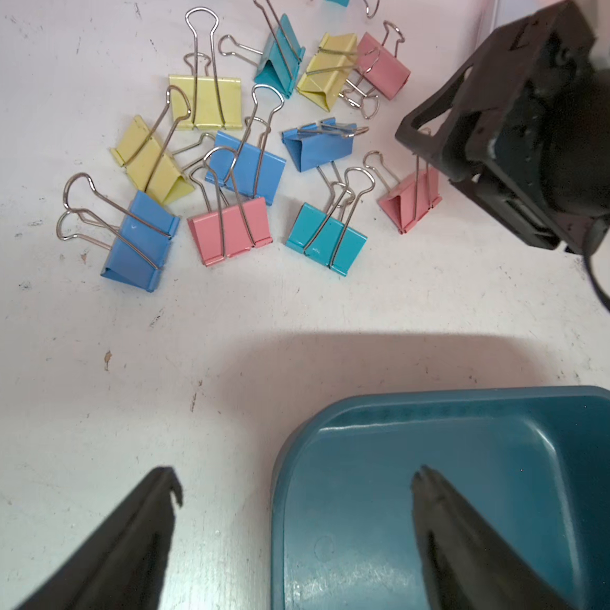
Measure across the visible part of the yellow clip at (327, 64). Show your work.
True span ≈ 3.4 cm
Endpoints: (313, 56), (347, 76)
Span in pixels = √((347 − 313)² + (76 − 56)²) = 39 px
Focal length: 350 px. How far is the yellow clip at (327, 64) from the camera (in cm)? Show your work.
Depth = focal length × true span / span in pixels = 350 × 3.4 / 39 = 30.5 cm
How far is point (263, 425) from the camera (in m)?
0.220
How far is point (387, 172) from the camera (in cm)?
30.2
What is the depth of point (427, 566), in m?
0.085
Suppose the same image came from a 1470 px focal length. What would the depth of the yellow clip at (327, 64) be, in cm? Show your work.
Depth = focal length × true span / span in pixels = 1470 × 3.4 / 39 = 128.2 cm
